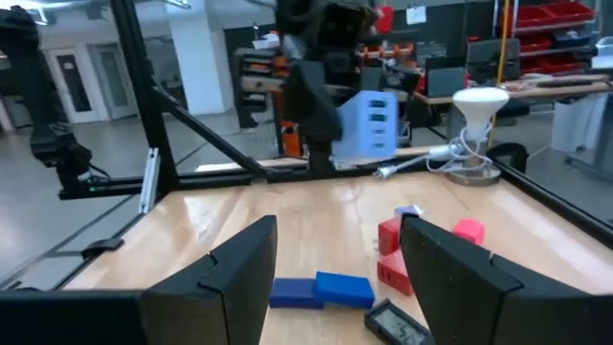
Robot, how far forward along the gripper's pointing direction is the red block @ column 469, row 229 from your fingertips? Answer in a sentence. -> Depth-wise, along the approach, the red block @ column 469, row 229 lies in front of the fingers by 252 mm.
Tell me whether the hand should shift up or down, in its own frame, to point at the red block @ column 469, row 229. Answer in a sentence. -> For pointing at the red block @ column 469, row 229, the required vertical shift in the gripper's own frame is down.
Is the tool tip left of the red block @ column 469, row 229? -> Yes
